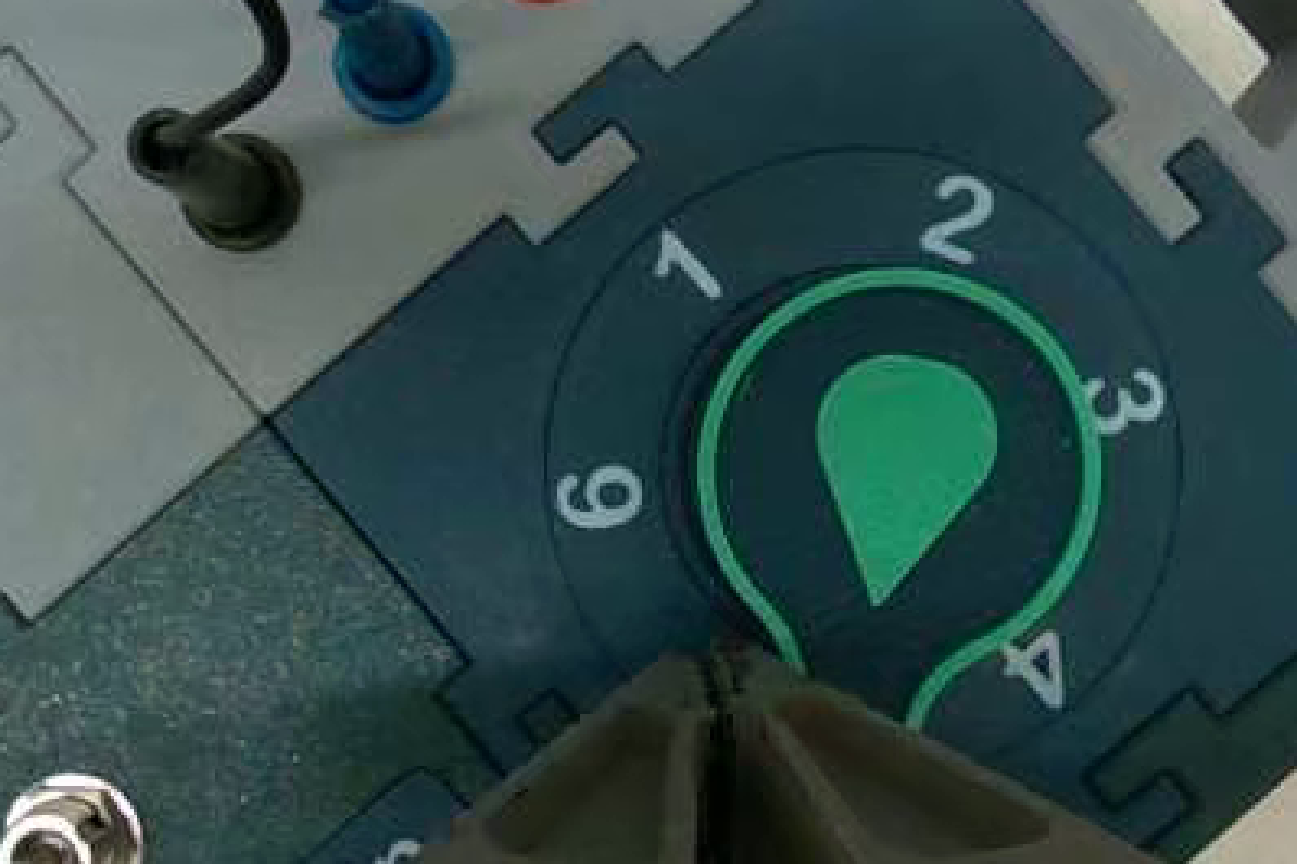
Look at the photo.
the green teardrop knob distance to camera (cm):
13.5
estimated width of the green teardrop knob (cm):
4.0
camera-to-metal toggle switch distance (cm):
14.7
